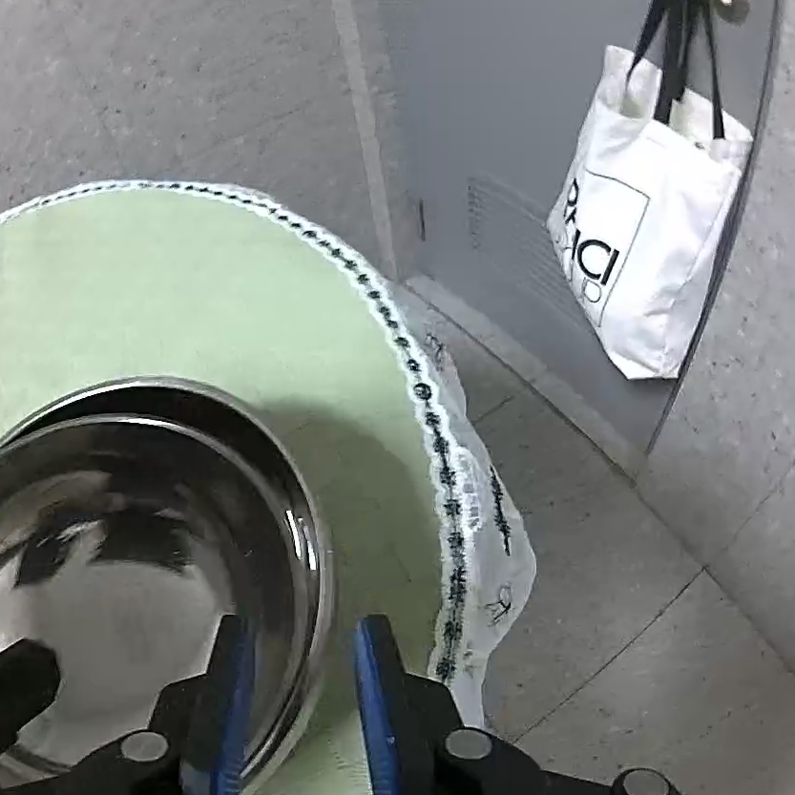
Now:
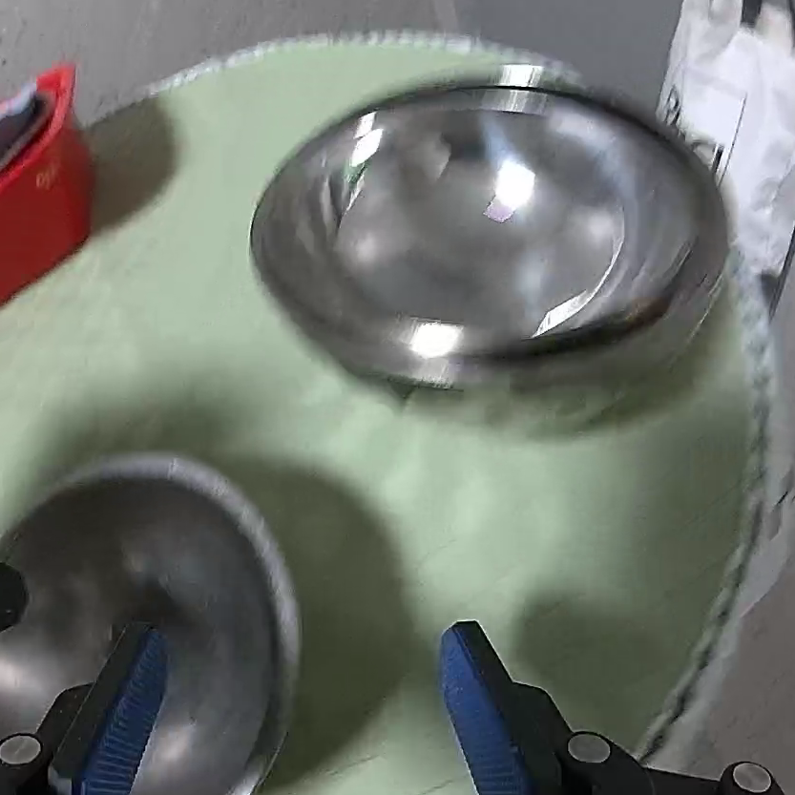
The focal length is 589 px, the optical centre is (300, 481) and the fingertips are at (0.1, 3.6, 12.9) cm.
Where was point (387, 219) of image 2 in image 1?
[12, 602]
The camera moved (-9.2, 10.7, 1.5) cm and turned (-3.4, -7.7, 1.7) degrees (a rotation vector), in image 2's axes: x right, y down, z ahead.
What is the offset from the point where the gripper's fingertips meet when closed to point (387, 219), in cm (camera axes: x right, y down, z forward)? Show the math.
Match in image 1: (12, 602)
Lens distortion: too large to triangulate
Estimated depth ≈ 16.4 cm
Right of the camera ≈ 2.6 cm
Down from the camera ≈ -7.9 cm
From the fingertips = (right, down, depth) − fingertips = (2.6, -7.9, 16.4) − (0.1, 3.6, 12.9) = (2.5, -11.5, 3.5) cm
Between the fingers? no
